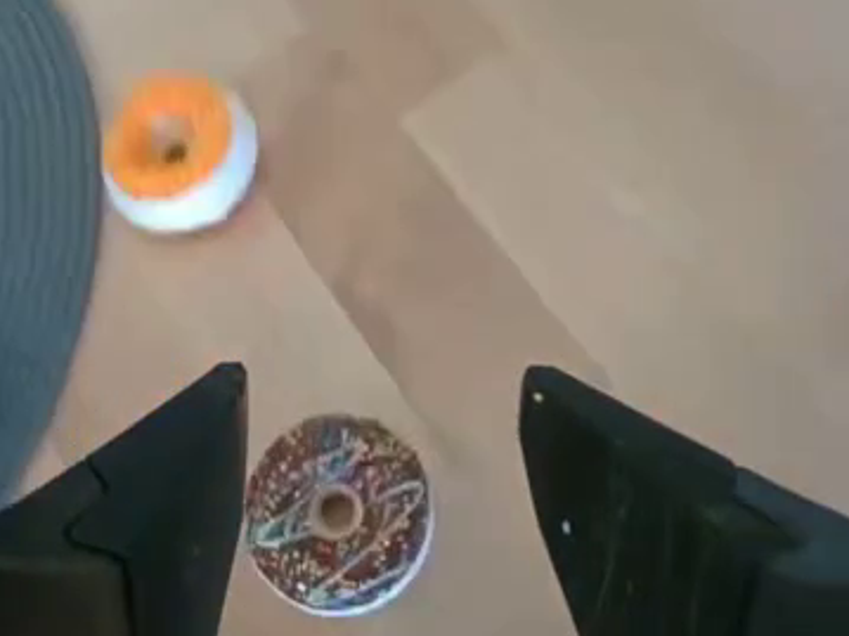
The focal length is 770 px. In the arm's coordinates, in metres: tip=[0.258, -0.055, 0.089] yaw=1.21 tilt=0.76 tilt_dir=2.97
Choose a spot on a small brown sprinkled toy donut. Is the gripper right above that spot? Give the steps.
Small brown sprinkled toy donut: at (339, 511)
Going straight down, the gripper lands at: (429, 499)
Error right in the picture ≈ -0.024 m
Error up in the picture ≈ -0.003 m
Picture right, in the arm's axes = (cos(yaw), sin(yaw)) = (cos(1.21), sin(1.21)) = (0.353, 0.936)
Picture up, in the arm's axes = (-sin(yaw), cos(yaw)) = (-0.936, 0.353)
Move = error right × picture right + error up × picture up = -0.024 × (0.353, 0.936) + (-0.003) × (-0.936, 0.353) = (-0.006, -0.024) m
Goal = tip + move = (0.258, -0.055) + (-0.006, -0.024) = (0.252, -0.079) m
Length of the move = √((-0.006)² + (-0.024)²) = 0.025 m
Lined up (within 0.02 m)? 0.025 ≥ 0.02, so no
